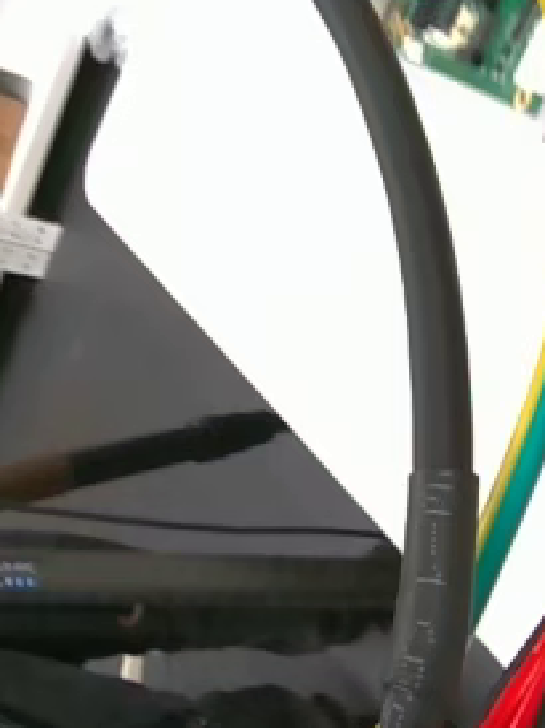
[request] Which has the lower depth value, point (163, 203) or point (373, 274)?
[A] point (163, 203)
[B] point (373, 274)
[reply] [B] point (373, 274)
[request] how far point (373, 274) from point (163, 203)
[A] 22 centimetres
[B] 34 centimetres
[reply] [B] 34 centimetres
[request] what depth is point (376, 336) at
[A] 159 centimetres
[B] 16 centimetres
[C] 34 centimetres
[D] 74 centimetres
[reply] [D] 74 centimetres
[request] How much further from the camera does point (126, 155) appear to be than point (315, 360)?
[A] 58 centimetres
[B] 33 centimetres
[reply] [B] 33 centimetres
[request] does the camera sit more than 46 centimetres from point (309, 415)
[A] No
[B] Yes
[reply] [B] Yes
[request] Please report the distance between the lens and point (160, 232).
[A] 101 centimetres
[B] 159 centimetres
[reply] [A] 101 centimetres
